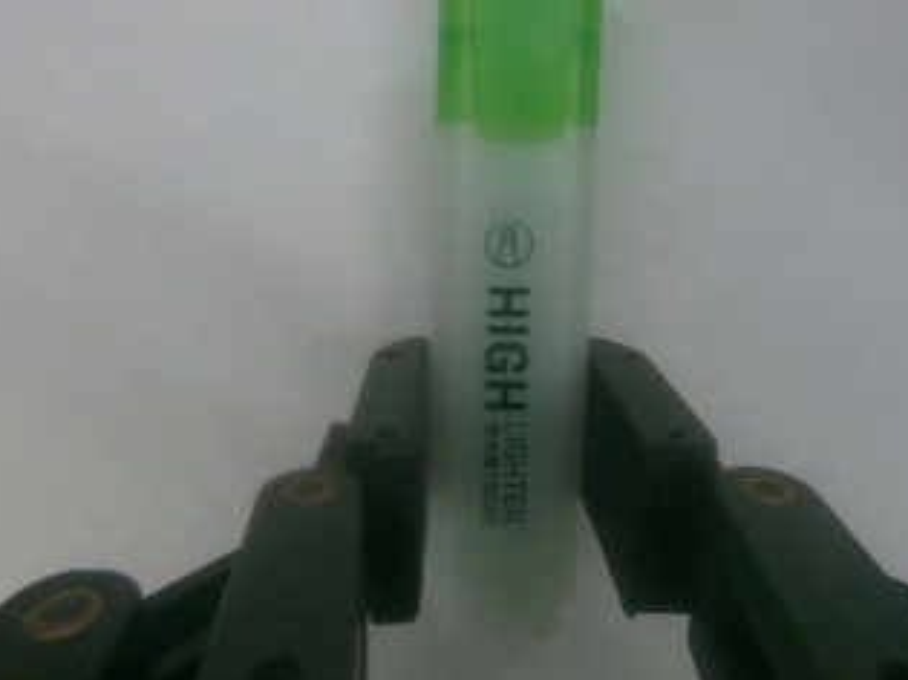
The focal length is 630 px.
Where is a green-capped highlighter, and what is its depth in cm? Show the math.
Location: (520, 44)
Endpoints: (433, 315), (583, 319)
Size in the image = √((583 − 433)² + (319 − 315)²) = 150 px
Physical size ≈ 2.1 cm
Depth = focal length × physical size ÷ size in the image = 630 × 2.1 ÷ 150 = 8.8 cm
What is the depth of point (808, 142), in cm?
12.2
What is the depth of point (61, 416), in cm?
13.2
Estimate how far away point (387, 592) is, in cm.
7.5
